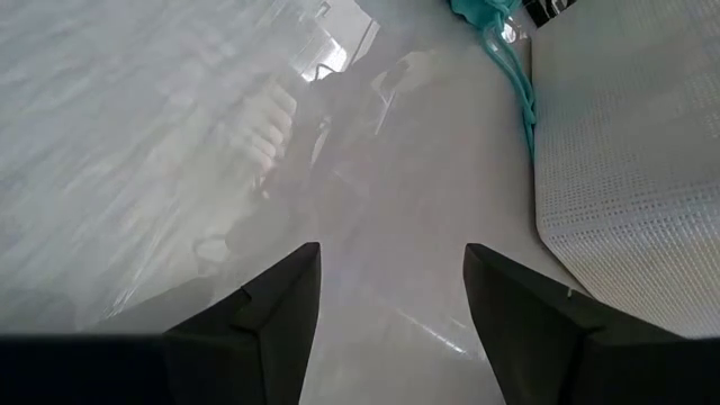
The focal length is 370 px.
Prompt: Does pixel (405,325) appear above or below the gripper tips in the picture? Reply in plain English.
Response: Pixel (405,325) appears below the gripper tips in the picture.

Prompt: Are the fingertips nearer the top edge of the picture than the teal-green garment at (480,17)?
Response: No.

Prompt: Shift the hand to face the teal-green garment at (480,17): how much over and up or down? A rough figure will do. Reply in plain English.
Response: It needs 10 cm right and 10 cm up.

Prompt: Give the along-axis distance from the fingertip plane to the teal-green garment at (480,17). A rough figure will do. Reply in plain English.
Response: I'd say 28 cm.

